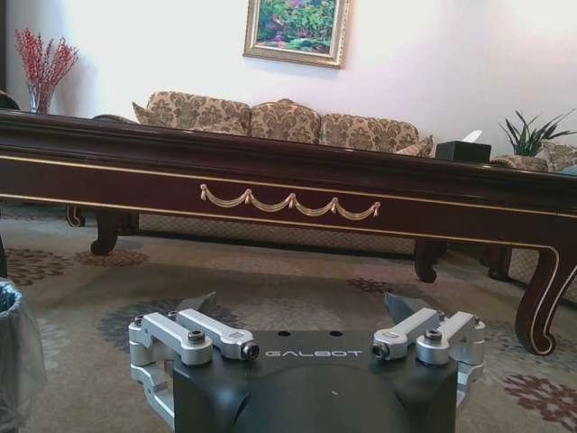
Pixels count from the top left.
Question: Which is farther from the spot the photo was taken from, the point at (141, 32) or the table at (288, 194)?
Answer: That would be the point at (141, 32).

Question: Along the camera's depth axis, how much farther is the point at (310, 72) than the point at (176, 297)? A rough figure will do.
Answer: Looks like 6 ft.

Question: What's the camera depth reading for the point at (240, 239)? A rough figure will do.
Answer: Approximately 7 ft.

Question: How far is the point at (278, 52) from me, looking through this camera? A rough figure will do.
Answer: I'd say 9 ft.

Question: Give me the range from the camera to the point at (65, 181). A rough figure will do.
Answer: I'd estimate 3 ft.

Question: what is distance of the point at (331, 161) to the camera
A rough figure will do.
Answer: Depth: 3 ft.

